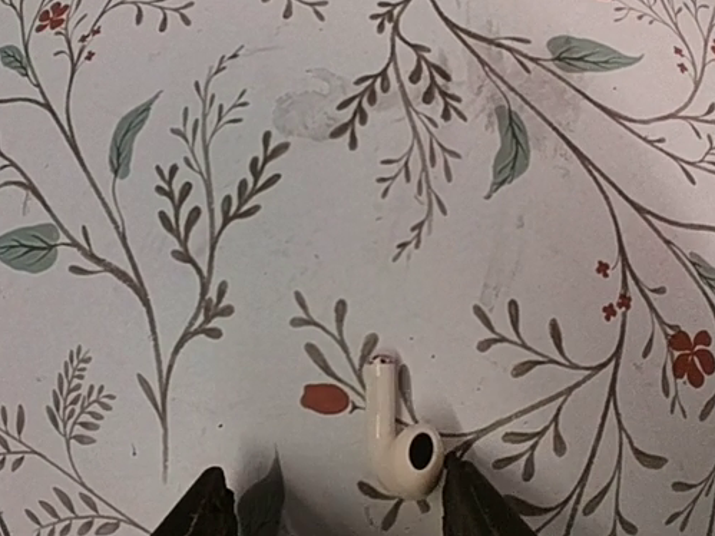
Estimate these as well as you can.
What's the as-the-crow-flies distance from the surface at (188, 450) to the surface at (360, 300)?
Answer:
2 inches
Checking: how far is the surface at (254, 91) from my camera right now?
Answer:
5 inches
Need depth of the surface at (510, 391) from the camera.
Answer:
4 inches
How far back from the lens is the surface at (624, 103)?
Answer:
5 inches
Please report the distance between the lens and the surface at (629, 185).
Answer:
4 inches
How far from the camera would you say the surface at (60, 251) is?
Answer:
5 inches
